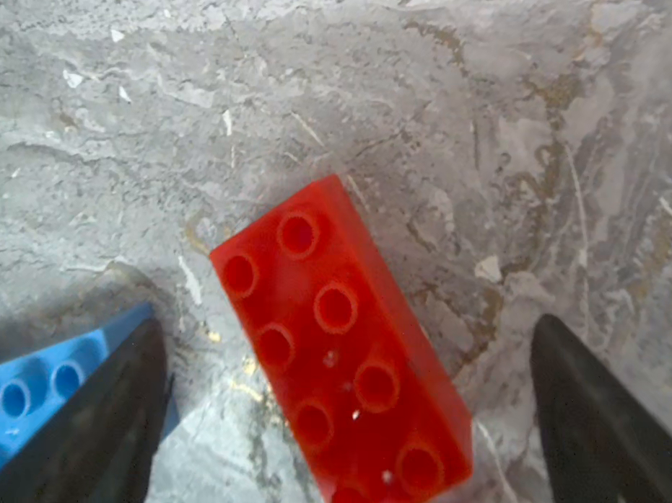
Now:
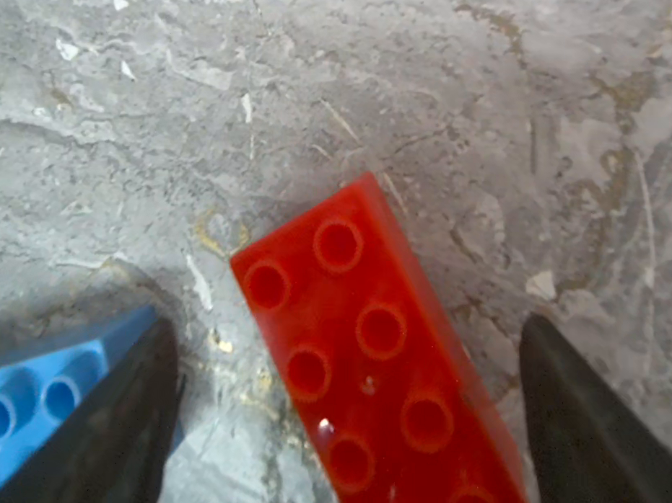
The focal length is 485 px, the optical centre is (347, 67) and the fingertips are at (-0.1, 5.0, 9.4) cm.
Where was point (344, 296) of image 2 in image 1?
[305, 279]
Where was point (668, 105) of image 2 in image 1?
[592, 103]
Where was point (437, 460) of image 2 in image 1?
[386, 420]
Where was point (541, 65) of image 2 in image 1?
[480, 72]
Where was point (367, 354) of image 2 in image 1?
[324, 329]
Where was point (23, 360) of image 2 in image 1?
[37, 350]
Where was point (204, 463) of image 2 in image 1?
[198, 444]
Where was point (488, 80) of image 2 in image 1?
[434, 88]
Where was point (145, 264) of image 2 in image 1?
[143, 266]
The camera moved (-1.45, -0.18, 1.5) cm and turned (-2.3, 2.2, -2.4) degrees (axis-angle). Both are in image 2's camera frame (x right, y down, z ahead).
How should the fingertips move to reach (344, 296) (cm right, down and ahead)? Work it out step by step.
Match in image 1: (305, 279)
Lens distortion: small
Corrected for the turn = (305, 279) rotated by (2.3, -2.2, 2.4) degrees = (279, 255)
Shift in x = 279 − 344 = -65 px
Pixels from centre = 279 − 347 = -68 px
Depth = (focal length × move right − pixels from centre × move ahead) / shift = (485 × (-1.45) − (-68) × 1.5) / (-65) = (-703.25 − (-102)) / (-65) = -601.25 / (-65) = 9.2 cm
Right of the camera ≈ 0.0 cm
Down from the camera ≈ 4.1 cm
Offset = (right, down, depth) − fingertips = (0.0, 4.1, 9.2) − (-0.1, 5.0, 9.4) = (0.1, -0.9, -0.2) cm
Would closing now pinch that exact spot? yes
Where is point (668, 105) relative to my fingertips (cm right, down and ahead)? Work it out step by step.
Match in image 1: (592, 103)
Lens distortion: small
Corrected for the turn = (592, 103) rotated by (2.3, -2.2, 2.4) degrees = (567, 93)
Shift in x = 567 − 668 = -101 px
Pixels from centre = 567 − 347 = 220 px
Depth = (focal length × move right − pixels from centre × move ahead) / shift = (485 × (-1.45) − 220 × 1.5) / (-101) = (-703.25 − 330) / (-101) = -1033.25 / (-101) = 10.2 cm
Right of the camera = (x − centre x) × depth / focal length = (668 − 347) × 10.2 / 485 = 6.8 cm
Down from the camera = (y − centre y) × depth / focal length = (105 − 67) × 10.2 / 485 = 0.8 cm
Offset = (right, down, depth) − fingertips = (6.8, 0.8, 10.2) − (-0.1, 5.0, 9.4) = (6.9, -4.2, 0.8) cm
Would closing now pinch that exact spot? no
